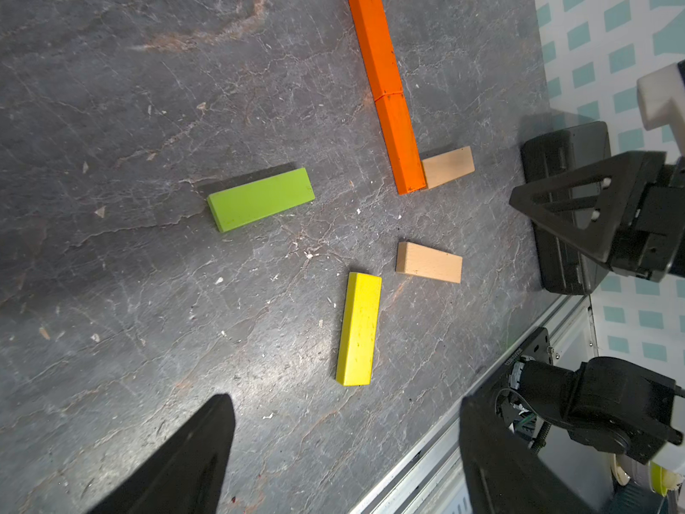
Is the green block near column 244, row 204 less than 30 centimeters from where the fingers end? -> Yes
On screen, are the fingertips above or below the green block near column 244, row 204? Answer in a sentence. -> The fingertips appear below the green block near column 244, row 204 in the picture.
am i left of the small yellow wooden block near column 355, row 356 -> Yes
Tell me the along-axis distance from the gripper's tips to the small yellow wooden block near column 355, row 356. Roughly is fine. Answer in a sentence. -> Counting only the direction the gripper points, the small yellow wooden block near column 355, row 356 is ahead of the jaw tips by 0.12 meters.
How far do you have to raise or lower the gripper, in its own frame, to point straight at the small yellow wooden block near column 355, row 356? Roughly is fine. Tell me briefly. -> It's 0.10 meters down in the gripper's frame.
